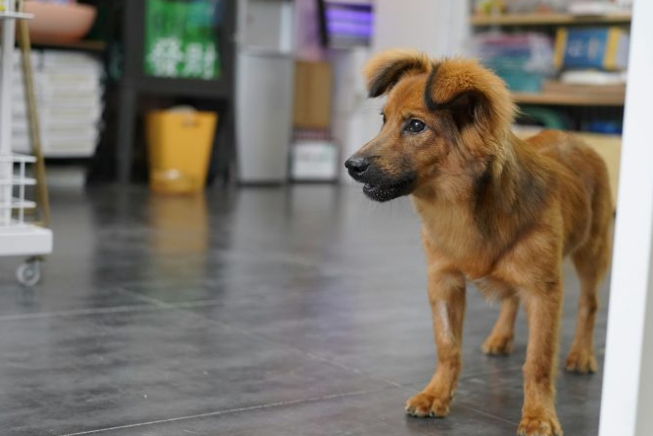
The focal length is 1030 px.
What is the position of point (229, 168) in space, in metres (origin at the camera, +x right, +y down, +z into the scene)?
(-0.66, -0.34, 7.10)

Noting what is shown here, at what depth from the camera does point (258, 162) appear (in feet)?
23.6

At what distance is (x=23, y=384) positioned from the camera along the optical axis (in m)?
2.14

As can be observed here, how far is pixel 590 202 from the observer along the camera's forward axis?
2.37 m

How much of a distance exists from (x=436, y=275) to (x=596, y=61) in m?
4.61

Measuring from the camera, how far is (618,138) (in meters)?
5.89

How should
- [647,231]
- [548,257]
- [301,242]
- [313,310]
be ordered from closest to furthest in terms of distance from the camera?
[647,231]
[548,257]
[313,310]
[301,242]

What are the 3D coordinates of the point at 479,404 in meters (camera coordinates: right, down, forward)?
(0.33, 0.40, 2.18)

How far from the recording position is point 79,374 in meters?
2.25

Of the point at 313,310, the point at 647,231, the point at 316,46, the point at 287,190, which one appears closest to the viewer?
the point at 647,231

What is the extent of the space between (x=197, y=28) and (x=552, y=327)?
5.30 metres

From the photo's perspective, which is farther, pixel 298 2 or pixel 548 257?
pixel 298 2

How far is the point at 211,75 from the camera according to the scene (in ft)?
22.8

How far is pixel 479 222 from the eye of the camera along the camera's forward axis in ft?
6.50

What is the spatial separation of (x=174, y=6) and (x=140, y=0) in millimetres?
289

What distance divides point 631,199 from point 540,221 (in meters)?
1.03

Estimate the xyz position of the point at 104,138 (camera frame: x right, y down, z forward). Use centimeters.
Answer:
(-144, -51, 677)

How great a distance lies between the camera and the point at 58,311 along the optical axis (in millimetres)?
2855

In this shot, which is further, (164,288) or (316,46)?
(316,46)

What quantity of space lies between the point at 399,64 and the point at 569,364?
94cm

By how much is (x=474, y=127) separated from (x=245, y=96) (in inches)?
206

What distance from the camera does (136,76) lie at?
6.55m
